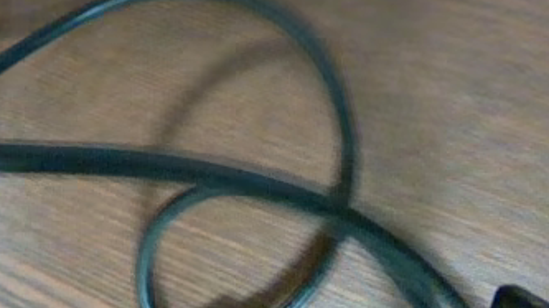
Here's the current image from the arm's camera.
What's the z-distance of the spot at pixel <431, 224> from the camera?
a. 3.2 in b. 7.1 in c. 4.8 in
b
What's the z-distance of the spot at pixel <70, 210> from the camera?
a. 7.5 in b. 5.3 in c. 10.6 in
a
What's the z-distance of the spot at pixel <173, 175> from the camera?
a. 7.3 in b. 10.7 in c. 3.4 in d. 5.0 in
a
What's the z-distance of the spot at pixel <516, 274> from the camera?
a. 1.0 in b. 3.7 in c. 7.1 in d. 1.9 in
c
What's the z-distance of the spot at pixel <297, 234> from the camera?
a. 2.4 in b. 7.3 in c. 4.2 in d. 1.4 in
b
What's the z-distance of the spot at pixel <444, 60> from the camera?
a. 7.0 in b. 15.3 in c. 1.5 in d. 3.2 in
a
